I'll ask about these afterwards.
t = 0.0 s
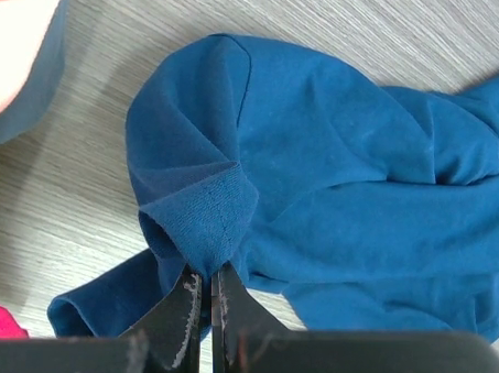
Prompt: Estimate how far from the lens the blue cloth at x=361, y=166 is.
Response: 0.334 meters

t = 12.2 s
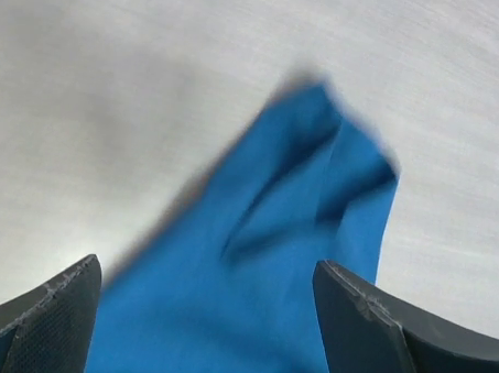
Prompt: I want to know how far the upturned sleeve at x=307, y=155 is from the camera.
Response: 0.226 meters

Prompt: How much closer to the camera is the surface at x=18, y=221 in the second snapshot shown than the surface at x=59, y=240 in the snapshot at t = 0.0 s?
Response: 0.093 meters

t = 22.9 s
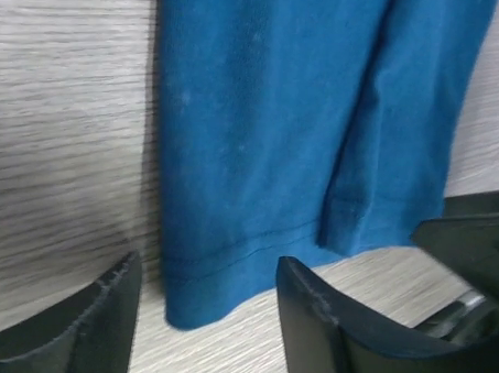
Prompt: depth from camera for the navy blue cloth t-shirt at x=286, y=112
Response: 0.167 meters

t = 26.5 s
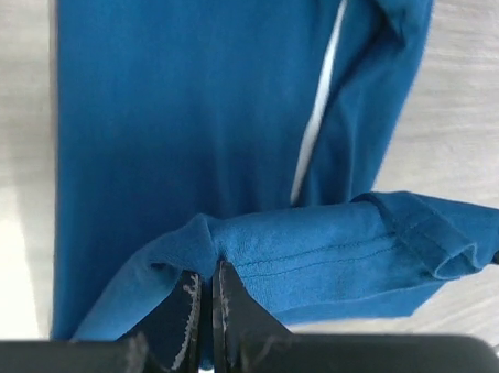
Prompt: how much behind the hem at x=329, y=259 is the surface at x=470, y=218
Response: 0.038 meters

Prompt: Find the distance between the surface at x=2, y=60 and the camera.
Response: 0.163 meters

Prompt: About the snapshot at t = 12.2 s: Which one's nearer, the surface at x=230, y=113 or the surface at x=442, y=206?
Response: the surface at x=230, y=113

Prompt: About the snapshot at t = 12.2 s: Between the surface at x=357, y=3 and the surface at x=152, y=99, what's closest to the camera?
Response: the surface at x=152, y=99

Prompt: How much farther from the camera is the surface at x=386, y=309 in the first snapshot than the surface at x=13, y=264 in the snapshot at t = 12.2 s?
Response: 0.216 meters

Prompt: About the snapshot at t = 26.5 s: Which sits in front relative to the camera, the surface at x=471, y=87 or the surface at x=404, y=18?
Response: the surface at x=404, y=18

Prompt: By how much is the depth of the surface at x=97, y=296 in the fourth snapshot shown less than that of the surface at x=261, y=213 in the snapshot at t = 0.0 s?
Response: 0.095 meters

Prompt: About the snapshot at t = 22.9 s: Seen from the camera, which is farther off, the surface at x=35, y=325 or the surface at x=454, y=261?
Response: the surface at x=454, y=261

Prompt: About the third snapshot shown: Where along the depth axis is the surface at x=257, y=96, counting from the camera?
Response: 0.153 meters

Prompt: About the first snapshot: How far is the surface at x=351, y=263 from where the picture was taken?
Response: 0.351 meters

